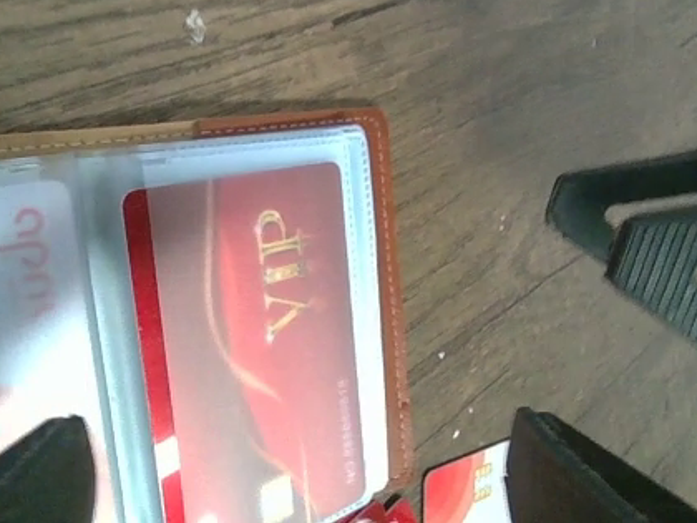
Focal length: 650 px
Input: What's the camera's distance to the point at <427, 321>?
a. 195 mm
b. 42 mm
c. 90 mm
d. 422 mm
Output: a
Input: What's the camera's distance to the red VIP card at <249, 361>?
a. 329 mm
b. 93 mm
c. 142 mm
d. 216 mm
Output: c
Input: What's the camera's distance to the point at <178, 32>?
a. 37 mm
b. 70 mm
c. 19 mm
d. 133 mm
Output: d
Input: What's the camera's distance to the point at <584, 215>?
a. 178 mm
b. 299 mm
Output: a
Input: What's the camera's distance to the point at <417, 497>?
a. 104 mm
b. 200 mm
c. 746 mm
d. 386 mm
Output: b
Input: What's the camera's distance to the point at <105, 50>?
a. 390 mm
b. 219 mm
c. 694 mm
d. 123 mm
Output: d
